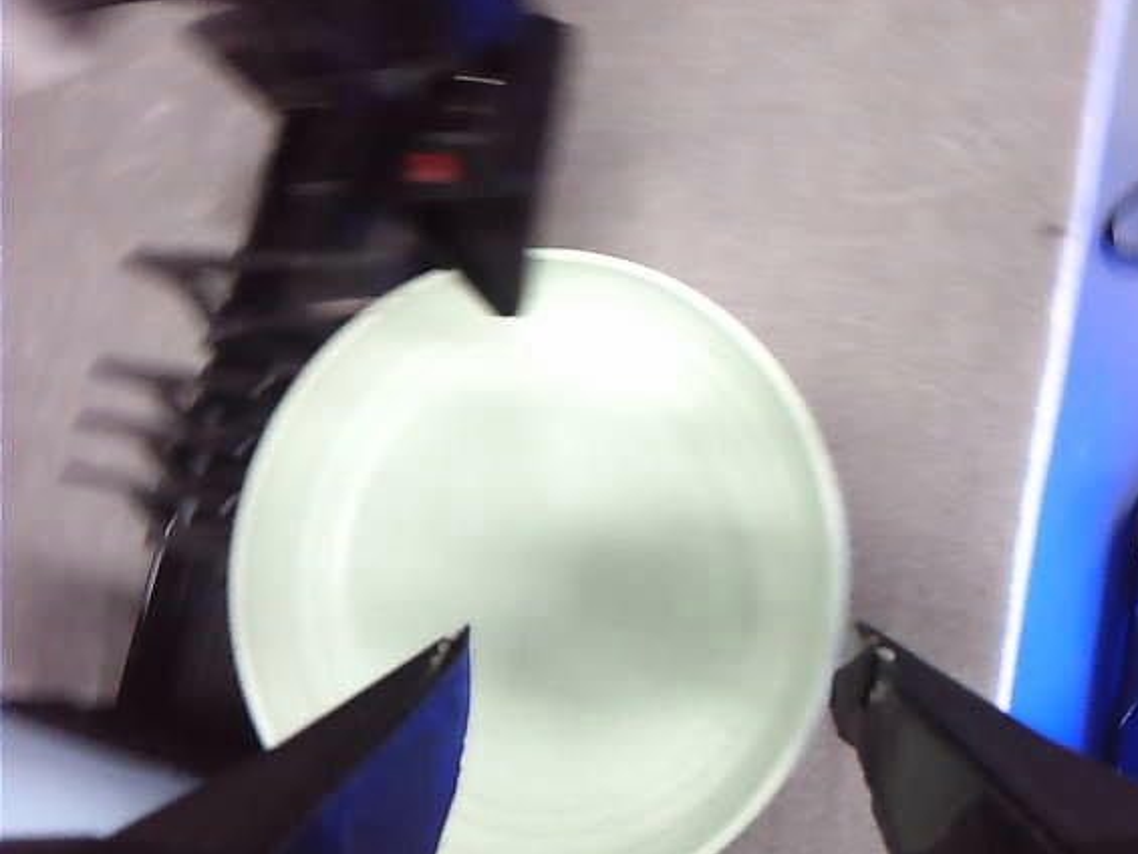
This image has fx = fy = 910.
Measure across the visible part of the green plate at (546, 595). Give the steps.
Actual size ~ 19.0 cm
Opposite edges: (315, 359), (776, 792)
Apparent size = sqrt((776 - 315)**2 + (792 - 359)**2) = 632 px
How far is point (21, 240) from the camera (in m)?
0.578
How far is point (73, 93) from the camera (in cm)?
58.7
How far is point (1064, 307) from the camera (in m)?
0.316
